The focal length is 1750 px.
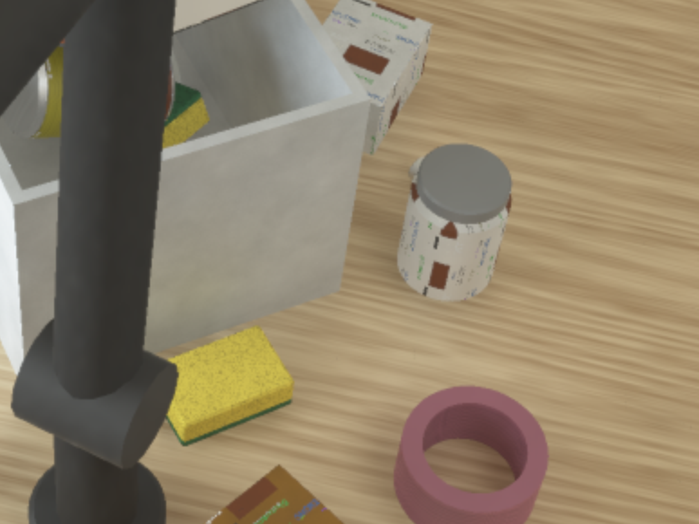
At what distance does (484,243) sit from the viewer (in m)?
1.332

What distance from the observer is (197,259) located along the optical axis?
1261 millimetres

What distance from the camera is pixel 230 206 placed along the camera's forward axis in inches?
48.45

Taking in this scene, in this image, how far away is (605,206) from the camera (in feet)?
4.816

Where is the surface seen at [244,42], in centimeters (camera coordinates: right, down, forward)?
(-8.3, -17.4, 138.1)

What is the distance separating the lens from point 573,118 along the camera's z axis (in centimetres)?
152.9

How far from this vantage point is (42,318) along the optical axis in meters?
1.228

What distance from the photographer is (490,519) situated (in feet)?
4.018

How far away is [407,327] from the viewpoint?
4.487 feet

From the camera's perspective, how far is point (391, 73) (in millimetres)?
1453
